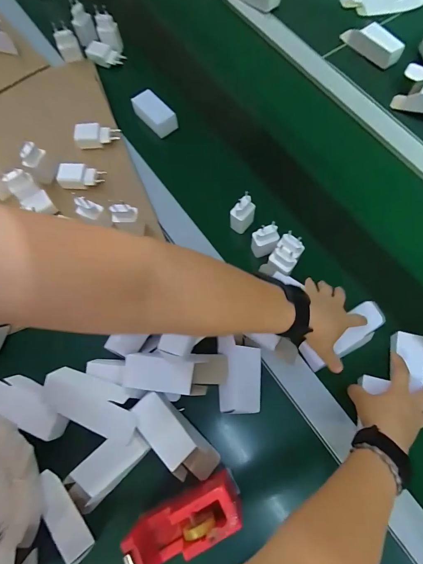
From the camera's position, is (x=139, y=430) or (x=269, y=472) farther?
(x=269, y=472)

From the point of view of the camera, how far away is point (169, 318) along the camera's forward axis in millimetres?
256

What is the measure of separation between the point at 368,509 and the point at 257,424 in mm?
300

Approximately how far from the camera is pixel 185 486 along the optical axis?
0.394 meters

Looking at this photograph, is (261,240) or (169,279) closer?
(169,279)

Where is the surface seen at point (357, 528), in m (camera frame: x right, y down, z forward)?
(0.128, 0.215, 0.242)

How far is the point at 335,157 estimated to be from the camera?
2.140 ft

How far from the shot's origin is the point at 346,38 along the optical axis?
2.243 ft

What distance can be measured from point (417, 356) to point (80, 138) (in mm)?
681

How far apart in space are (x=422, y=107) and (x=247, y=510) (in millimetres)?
808

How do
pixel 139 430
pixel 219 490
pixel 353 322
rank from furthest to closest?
pixel 353 322 → pixel 139 430 → pixel 219 490

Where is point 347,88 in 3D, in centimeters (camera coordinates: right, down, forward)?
(28.8, -40.3, 64.6)

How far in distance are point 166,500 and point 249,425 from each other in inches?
8.04

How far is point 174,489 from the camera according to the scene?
1.294 ft

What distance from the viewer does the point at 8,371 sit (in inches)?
18.20

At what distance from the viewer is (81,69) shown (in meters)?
0.680

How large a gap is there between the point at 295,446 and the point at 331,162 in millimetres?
581

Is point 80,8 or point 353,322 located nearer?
point 353,322

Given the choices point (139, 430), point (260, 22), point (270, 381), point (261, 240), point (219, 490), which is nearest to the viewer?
point (219, 490)

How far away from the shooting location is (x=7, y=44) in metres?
0.698

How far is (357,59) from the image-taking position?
68.1 centimetres

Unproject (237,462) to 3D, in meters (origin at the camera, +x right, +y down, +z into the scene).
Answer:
(0.048, 0.330, 0.525)

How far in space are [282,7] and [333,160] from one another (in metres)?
0.487
